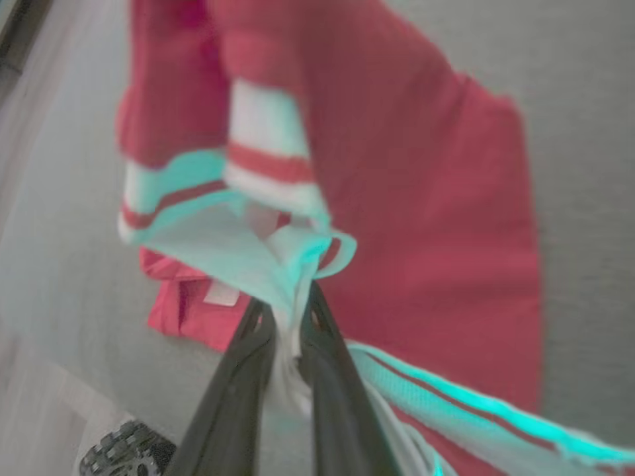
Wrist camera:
What distance is point x=567, y=352 from the camera at? A rough figure will do. Tell me briefly.
Roughly 15cm from the viewpoint.
Depth to point x=431, y=267, please. A rough figure will do. Tell me briefly.
Point x=431, y=267 sits about 17cm away.
What's the distance from my viewpoint to point x=608, y=357? A rough figure will do. Tell me briefly.
Maybe 15cm.
hey which is further back, point x=195, y=356 or point x=634, y=447
Tell me briefly.
The more distant is point x=195, y=356.
what depth is point x=457, y=382 at
A rough figure will do. Tell me briefly.
Depth: 16cm.
Range to point x=514, y=181? A rough figure will do. Tell me briefly.
Close to 18cm.
Let me check the distance from point x=514, y=181 to point x=567, y=352. A rough figure will do. Tell me briefly.
I get 9cm.
